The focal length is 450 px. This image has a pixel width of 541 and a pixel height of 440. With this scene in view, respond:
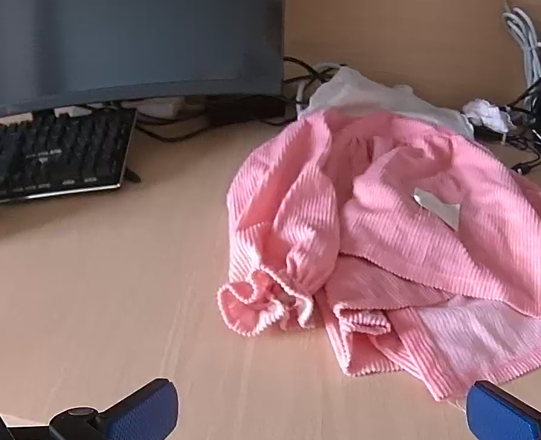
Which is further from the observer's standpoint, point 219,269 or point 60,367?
point 219,269

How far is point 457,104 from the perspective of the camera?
0.610m

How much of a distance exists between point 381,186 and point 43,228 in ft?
1.113

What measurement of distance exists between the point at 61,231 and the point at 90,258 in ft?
0.224

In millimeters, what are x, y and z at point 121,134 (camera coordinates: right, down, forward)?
(-174, -101, 501)

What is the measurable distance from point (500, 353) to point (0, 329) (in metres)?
0.386

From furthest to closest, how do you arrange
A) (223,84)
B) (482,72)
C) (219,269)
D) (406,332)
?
1. (482,72)
2. (223,84)
3. (219,269)
4. (406,332)

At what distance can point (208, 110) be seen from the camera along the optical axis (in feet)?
2.022

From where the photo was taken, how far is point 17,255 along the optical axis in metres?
0.400

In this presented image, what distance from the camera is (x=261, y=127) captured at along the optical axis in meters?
0.590

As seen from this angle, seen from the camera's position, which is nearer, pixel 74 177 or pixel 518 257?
pixel 518 257

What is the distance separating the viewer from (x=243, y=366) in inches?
11.23

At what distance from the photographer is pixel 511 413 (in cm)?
9.7

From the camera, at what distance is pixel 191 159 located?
0.527 metres

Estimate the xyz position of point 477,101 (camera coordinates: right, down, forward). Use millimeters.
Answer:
(280, -170, 562)

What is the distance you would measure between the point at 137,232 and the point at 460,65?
0.485 m

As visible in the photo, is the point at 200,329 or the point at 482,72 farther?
the point at 482,72

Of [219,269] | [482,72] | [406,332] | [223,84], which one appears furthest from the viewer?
[482,72]

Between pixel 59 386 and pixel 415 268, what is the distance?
26.8 cm

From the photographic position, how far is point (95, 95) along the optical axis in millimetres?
475

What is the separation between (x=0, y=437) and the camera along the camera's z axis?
0.075 meters

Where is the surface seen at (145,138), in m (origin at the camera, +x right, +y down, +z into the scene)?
(-0.170, -0.111, 0.588)

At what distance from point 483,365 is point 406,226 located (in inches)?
4.54
